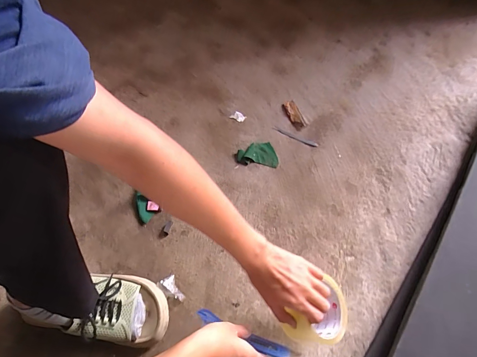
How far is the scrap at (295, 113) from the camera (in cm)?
71.0
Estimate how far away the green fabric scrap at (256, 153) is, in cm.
65.6
